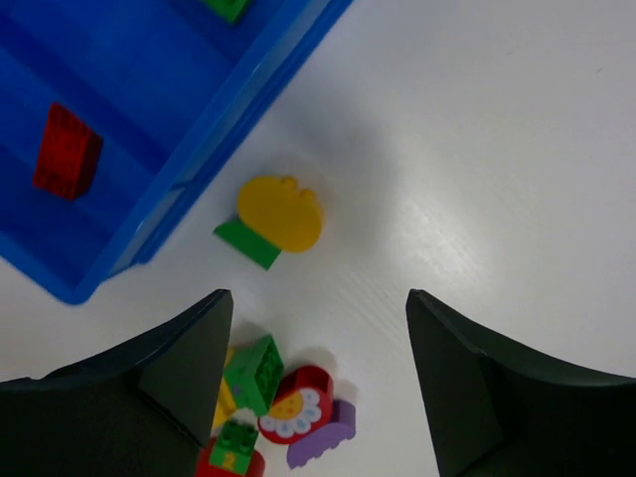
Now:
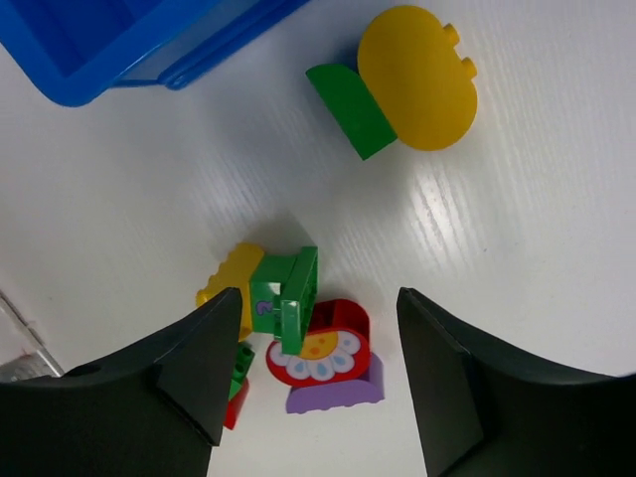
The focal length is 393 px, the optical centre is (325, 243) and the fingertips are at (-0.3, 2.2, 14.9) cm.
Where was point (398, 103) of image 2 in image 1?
[272, 230]
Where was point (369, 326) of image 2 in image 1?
[330, 379]
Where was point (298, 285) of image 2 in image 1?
[254, 363]
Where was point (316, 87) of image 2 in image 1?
[222, 237]
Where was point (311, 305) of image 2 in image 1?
[277, 378]
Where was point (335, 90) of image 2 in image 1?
[232, 237]
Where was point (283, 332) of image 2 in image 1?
[250, 402]
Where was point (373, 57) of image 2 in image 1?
[246, 211]
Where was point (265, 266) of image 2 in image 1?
[235, 358]
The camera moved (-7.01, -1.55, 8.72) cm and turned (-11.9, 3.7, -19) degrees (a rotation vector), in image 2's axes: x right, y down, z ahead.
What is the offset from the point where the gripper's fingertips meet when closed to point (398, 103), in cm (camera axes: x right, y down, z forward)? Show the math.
Match in image 1: (272, 230)
Lens distortion: small
Corrected for the turn = (272, 230) rotated by (11.9, -3.7, 19) degrees = (265, 126)
Disparity in x = 265 - 398 = -133 px
Pixels from centre = 265 - 325 = -60 px
Depth = (focal length * move right - pixels from centre * move ahead) / disparity = (393 * (-7.01) - (-60) * 8.72) / (-133) = (-2754.93 - (-523.2)) / (-133) = -2231.73 / (-133) = 16.8 cm
Right of the camera = (x - centre x) * depth / focal length = (398 - 325) * 16.8 / 393 = 3.1 cm
Down from the camera = (y - centre y) * depth / focal length = (103 - 243) * 16.8 / 393 = -6.0 cm
Offset = (right, down, depth) - fingertips = (3.1, -6.0, 16.8) - (-0.3, 2.2, 14.9) = (3.4, -8.2, 1.9) cm
If I closed now, would that point be between the fingertips? no
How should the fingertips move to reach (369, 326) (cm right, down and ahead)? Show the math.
Match in image 1: (330, 379)
Lens distortion: small
Corrected for the turn = (330, 379) rotated by (11.9, -3.7, 19) degrees = (276, 285)
Disparity in x = 276 - 369 = -93 px
Pixels from centre = 276 - 325 = -49 px
Depth = (focal length * move right - pixels from centre * move ahead) / disparity = (393 * (-7.01) - (-49) * 8.72) / (-93) = (-2754.93 - (-427.28)) / (-93) = -2327.65 / (-93) = 25.0 cm
Right of the camera = (x - centre x) * depth / focal length = (369 - 325) * 25.0 / 393 = 2.8 cm
Down from the camera = (y - centre y) * depth / focal length = (326 - 243) * 25.0 / 393 = 5.3 cm
Offset = (right, down, depth) - fingertips = (2.8, 5.3, 25.0) - (-0.3, 2.2, 14.9) = (3.1, 3.1, 10.1) cm
If I closed now, would that point be between the fingertips? no
